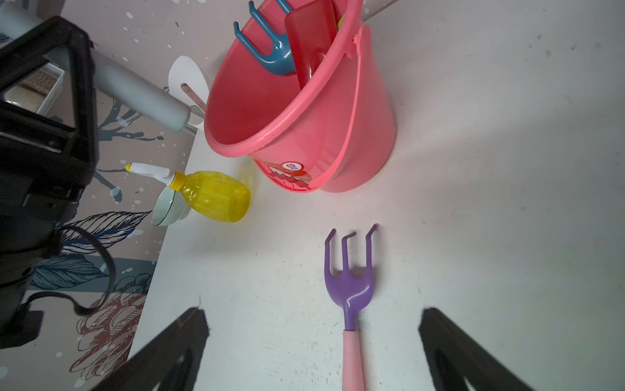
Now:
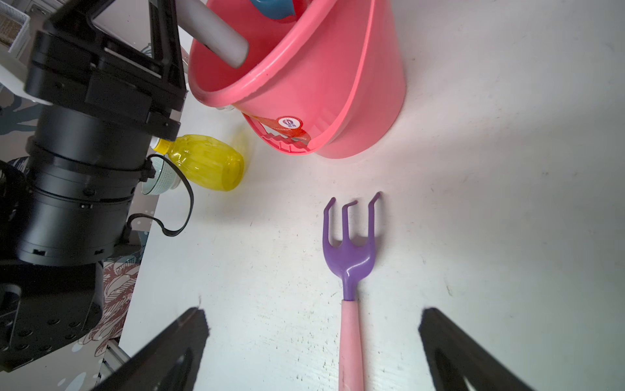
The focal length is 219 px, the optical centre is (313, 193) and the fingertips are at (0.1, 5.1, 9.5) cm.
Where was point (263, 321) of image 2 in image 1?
[268, 352]
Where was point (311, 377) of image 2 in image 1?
out of view
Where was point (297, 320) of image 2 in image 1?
[300, 350]
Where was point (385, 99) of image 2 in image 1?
[377, 141]
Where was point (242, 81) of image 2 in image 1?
[253, 138]
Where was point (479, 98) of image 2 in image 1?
[462, 140]
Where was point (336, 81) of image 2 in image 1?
[332, 132]
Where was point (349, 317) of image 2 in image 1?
[351, 347]
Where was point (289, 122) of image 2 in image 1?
[292, 165]
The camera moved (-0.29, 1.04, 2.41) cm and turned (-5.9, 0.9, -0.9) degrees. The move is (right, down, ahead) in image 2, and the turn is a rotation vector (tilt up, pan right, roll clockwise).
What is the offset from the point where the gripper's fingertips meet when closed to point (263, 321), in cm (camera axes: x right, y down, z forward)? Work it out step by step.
Match in image 1: (268, 352)
Lens distortion: small
Without the rotation = (268, 352) rotated by (5.9, -0.9, 0.9) degrees = (265, 320)
Shift in x = 265 - 263 = 2 px, too small to triangulate
Depth ~ 31.4 cm
Right of the camera ~ -7.1 cm
Down from the camera ~ 17.1 cm
From the fingertips = (right, down, depth) - fingertips = (-7.1, 17.1, 31.4) - (0.1, 5.1, 9.5) = (-7.2, 12.0, 21.9) cm
Would closing now pinch that exact spot? no
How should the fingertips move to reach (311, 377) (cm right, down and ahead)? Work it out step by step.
Match in image 1: out of view, so can't triangulate
Depth ~ 25.5 cm
Right of the camera ~ -0.3 cm
Down from the camera ~ 20.0 cm
From the fingertips = (right, down, depth) - fingertips = (-0.3, 20.0, 25.5) - (0.1, 5.1, 9.5) = (-0.4, 14.9, 16.0) cm
Would closing now pinch that exact spot? no
